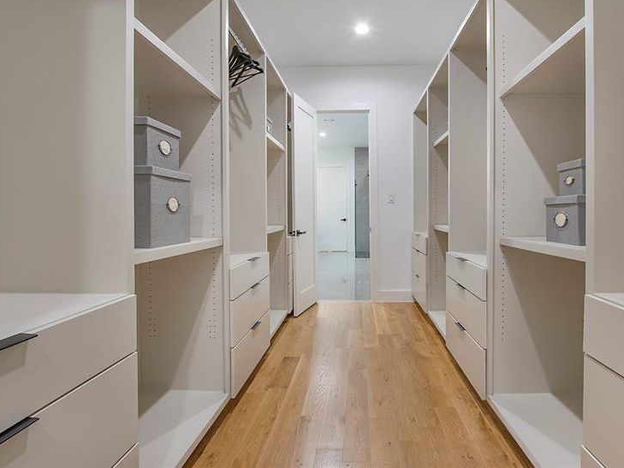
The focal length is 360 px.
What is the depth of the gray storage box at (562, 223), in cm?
122.6
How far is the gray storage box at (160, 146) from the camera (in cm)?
121.4
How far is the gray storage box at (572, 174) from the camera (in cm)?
125.9
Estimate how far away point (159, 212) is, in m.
1.196
